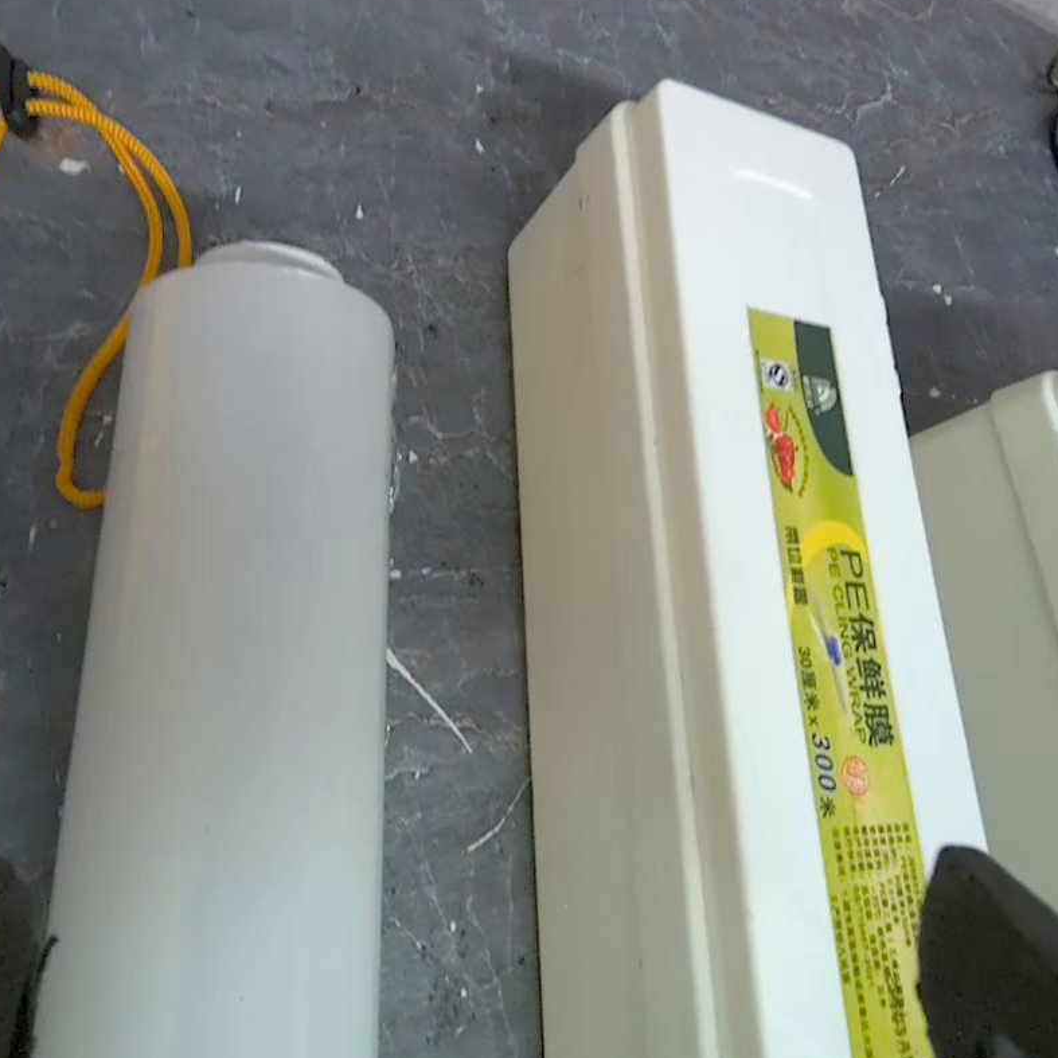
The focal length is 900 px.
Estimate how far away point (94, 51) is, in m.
0.275
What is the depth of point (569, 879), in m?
0.228
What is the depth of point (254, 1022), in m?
0.162
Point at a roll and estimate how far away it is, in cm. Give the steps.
Position in the image: (222, 701)
Opposite edges: (72, 743), (383, 752)
Size in the image = sqrt((383 - 72)^2 + (752 - 743)^2) = 311 px
Actual size: about 6.2 cm
Depth = focal length * actual size / size in the image = 900 * 6.2 / 311 = 17.9 cm
